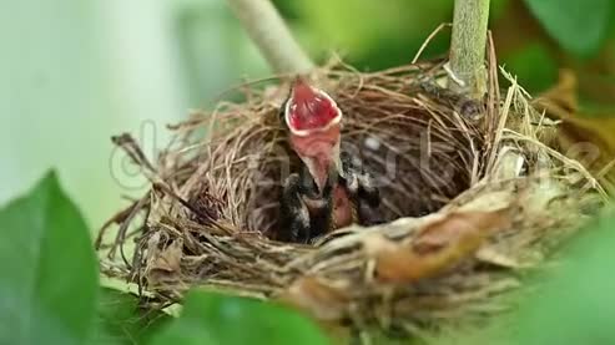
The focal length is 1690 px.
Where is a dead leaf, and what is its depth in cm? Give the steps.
Pixel: (434, 245)
Opposite edges: (376, 269), (509, 217)
Size in pixels = sqrt((509 - 376)^2 + (269 - 217)^2) = 143 px
True size ≈ 2.7 cm
Distance from the camera = focal length * true size / size in pixels = 1690 * 2.7 / 143 = 31.9 cm
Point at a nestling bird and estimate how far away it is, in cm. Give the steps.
Pixel: (322, 170)
Opposite edges: (302, 79), (333, 229)
Size in pixels = sqrt((333 - 302)^2 + (229 - 79)^2) = 153 px
True size ≈ 3.9 cm
Distance from the camera = focal length * true size / size in pixels = 1690 * 3.9 / 153 = 43.1 cm
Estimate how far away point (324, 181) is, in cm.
42.5
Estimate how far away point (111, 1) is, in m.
0.553
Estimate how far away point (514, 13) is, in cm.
47.9
